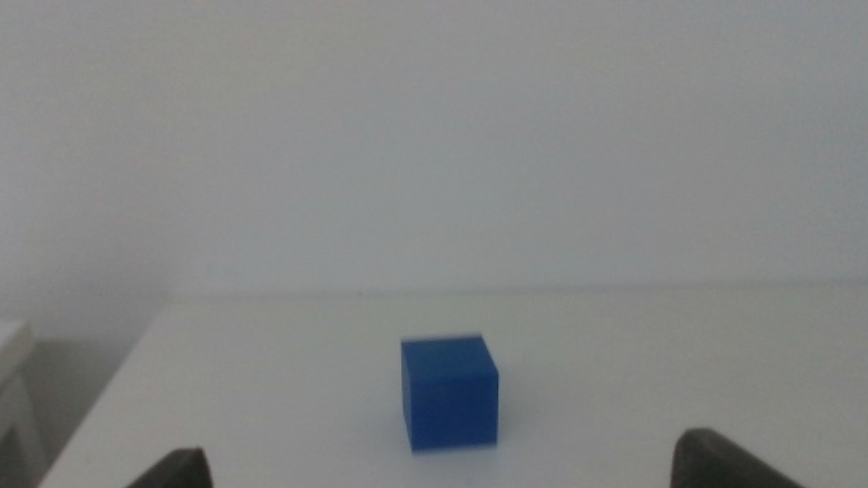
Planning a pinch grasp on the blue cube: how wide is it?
5.5 cm
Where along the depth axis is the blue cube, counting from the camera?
44.9 cm
